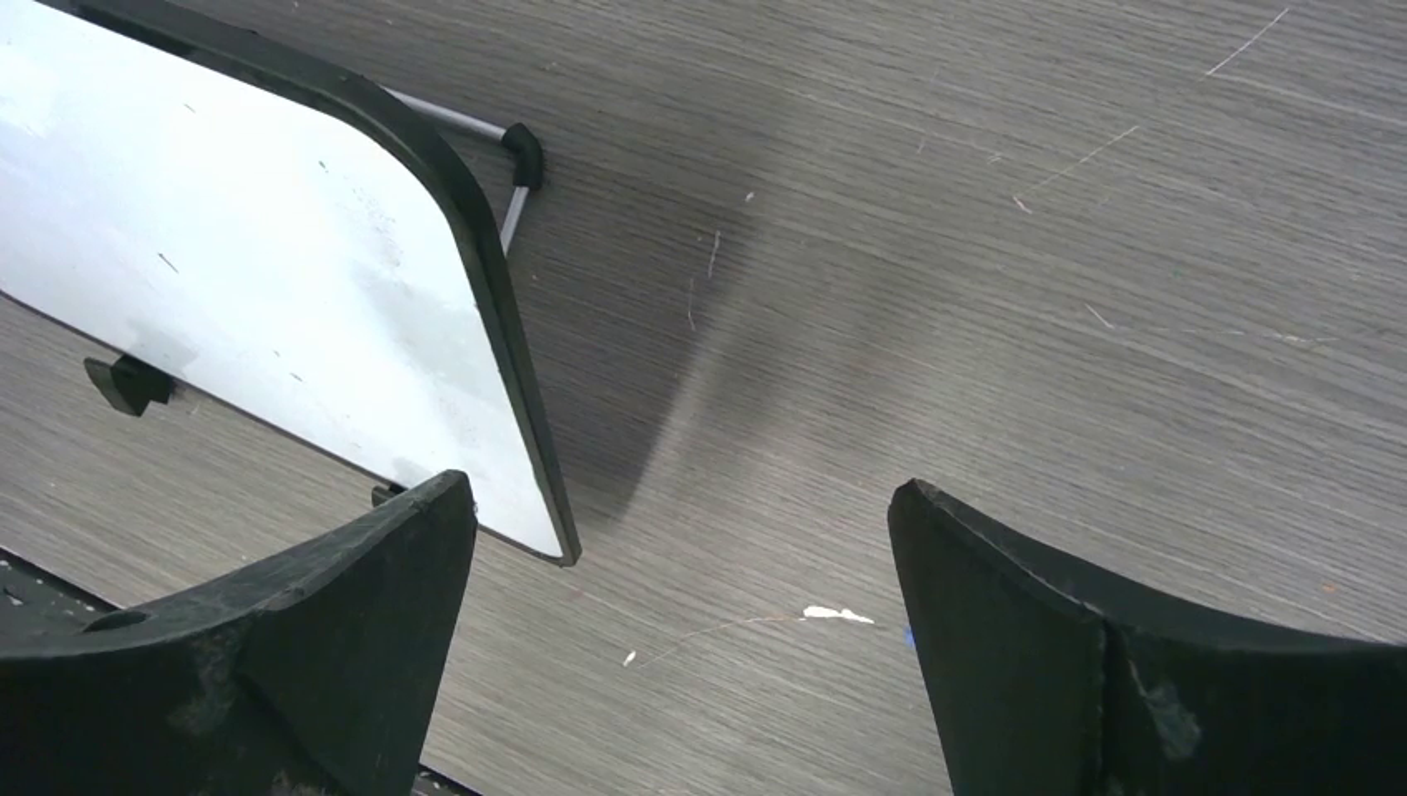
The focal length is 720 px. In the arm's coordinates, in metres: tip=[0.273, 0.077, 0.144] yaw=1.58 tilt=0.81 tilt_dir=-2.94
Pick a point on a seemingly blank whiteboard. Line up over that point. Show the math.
Seemingly blank whiteboard: at (221, 232)
Where the gripper would land: (754, 424)
Gap right in the picture ≈ -0.099 m
Gap up in the picture ≈ 0.055 m
Picture right, in the arm's axes = (cos(yaw), sin(yaw)) = (cos(1.58), sin(1.58)) = (-0.009, 1.000)
Picture up, in the arm's axes = (-sin(yaw), cos(yaw)) = (-1.000, -0.009)
Move = gap right · picture right + gap up · picture up = -0.099 · (-0.009, 1.000) + 0.055 · (-1.000, -0.009) = (-0.054, -0.099) m
Goal = tip + move = (0.273, 0.077) + (-0.054, -0.099) = (0.219, -0.022) m
Distance to move = √((-0.054)² + (-0.099)²) = 0.113 m
Lined up before moving (within 0.02 m)? 0.113 ≥ 0.02, so no
